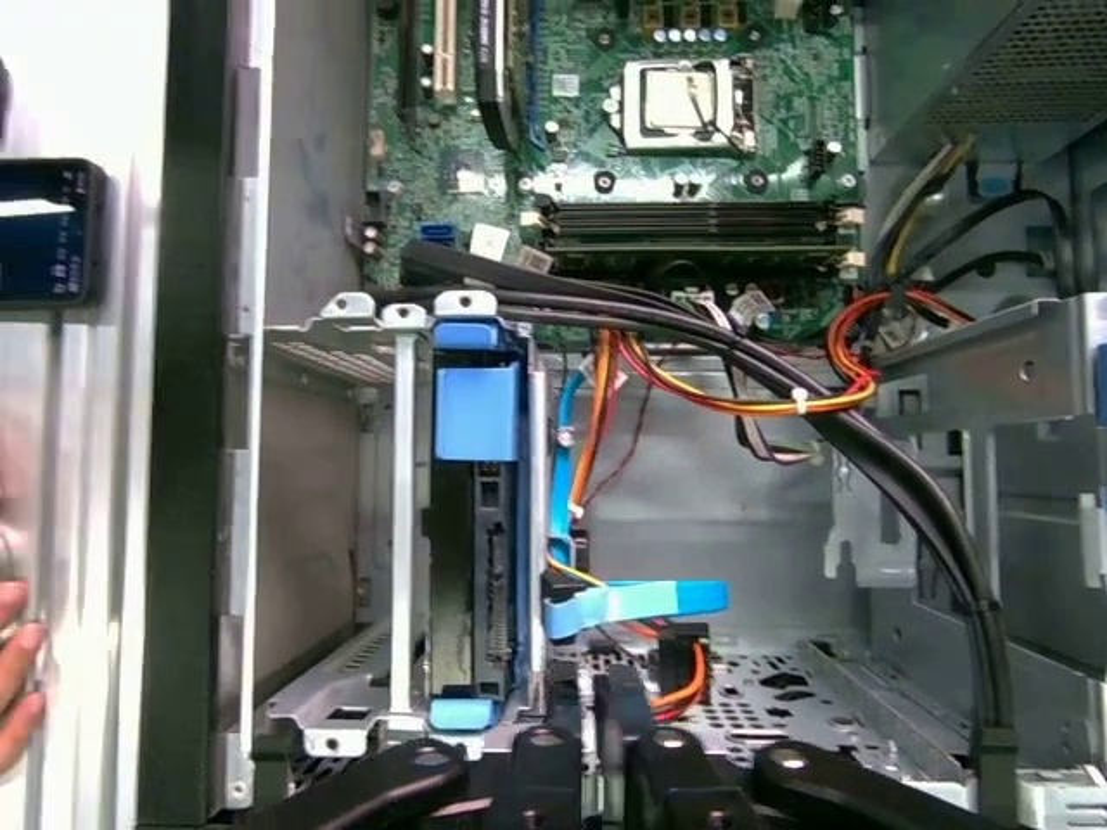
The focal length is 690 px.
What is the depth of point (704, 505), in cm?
34.4
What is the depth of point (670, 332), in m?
0.273
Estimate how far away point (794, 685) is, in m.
0.284
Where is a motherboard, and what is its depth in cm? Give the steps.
Position in the image: (659, 146)
Opposite edges: (367, 170), (858, 170)
Apparent size = 858 - 367 = 491 px
True size ≈ 24.4 cm
Depth = focal length * true size / apparent size = 690 * 24.4 / 491 = 34.3 cm
